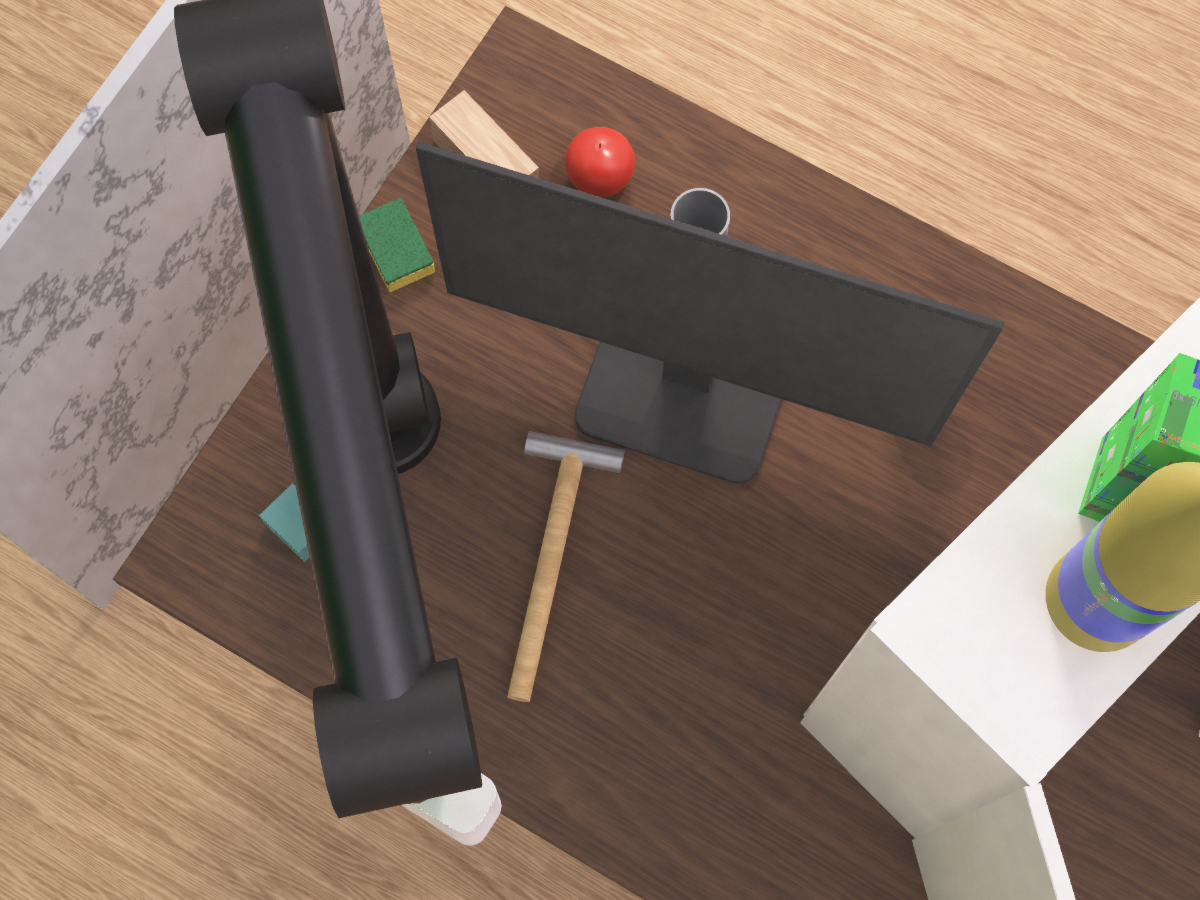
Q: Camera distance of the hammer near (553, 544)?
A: roughly 1.89 m
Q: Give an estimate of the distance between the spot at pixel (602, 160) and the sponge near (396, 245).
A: roughly 0.26 m
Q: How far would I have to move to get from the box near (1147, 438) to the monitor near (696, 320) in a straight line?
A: roughly 0.60 m
